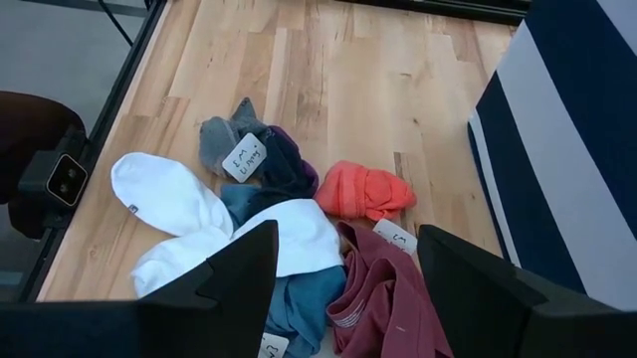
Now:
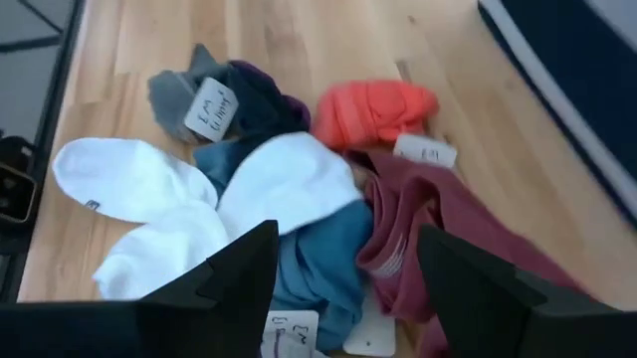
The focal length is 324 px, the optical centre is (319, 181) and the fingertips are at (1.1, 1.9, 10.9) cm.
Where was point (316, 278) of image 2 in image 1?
[294, 315]
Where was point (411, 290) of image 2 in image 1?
[359, 341]
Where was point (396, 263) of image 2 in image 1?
[354, 319]
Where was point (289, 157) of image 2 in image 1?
[297, 217]
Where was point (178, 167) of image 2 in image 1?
[206, 195]
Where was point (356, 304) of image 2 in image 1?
[317, 340]
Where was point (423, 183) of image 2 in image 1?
[387, 265]
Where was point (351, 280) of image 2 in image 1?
[319, 323]
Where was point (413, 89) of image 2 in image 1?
[400, 185]
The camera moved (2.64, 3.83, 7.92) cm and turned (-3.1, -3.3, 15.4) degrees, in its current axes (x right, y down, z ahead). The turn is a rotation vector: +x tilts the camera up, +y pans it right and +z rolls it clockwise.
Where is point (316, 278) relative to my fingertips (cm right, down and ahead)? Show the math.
Match in image 1: (294, 315)
Lens distortion: small
Corrected for the turn = (294, 315) rotated by (3.1, 3.3, -15.4) degrees = (346, 294)
Parallax in x = 346 − 316 = 30 px
Pixels from centre = 346 − 319 = 27 px
Depth = (focal length × move right − pixels from centre × move ahead) ÷ parallax = (324 × 2.64 − 27 × 7.92) ÷ 30 = (855.36 − 213.84) ÷ 30 = 641.52 ÷ 30 = 21.4 cm
Right of the camera = (x − centre x) × depth ÷ focal length = (316 − 319) × 21.4 ÷ 324 = -0.2 cm
Down from the camera = (y − centre y) × depth ÷ focal length = (278 − 181) × 21.4 ÷ 324 = 6.4 cm
From the fingertips = (right, down, depth) − fingertips = (-0.2, 6.4, 21.4) − (1.1, 1.9, 10.9) = (-1.3, 4.5, 10.5) cm
Would the fingertips close on that exact spot? no
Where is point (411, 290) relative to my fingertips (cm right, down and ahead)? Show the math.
Match in image 1: (359, 341)
Lens distortion: small, but the point shifts too little to triangulate reliably
Depth by eye ≈ 19.0 cm
Right of the camera = (x − centre x) × depth ÷ focal length = (411 − 319) × 19.0 ÷ 324 = 5.4 cm
Down from the camera = (y − centre y) × depth ÷ focal length = (290 − 181) × 19.0 ÷ 324 = 6.4 cm
From the fingertips = (right, down, depth) − fingertips = (5.4, 6.4, 19.0) − (1.1, 1.9, 10.9) = (4.3, 4.5, 8.1) cm
Would the fingertips close on that exact spot? no
